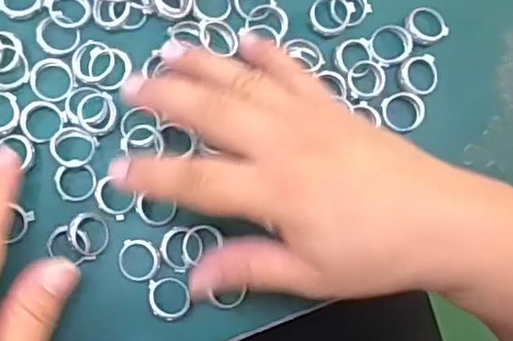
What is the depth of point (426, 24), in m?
0.328
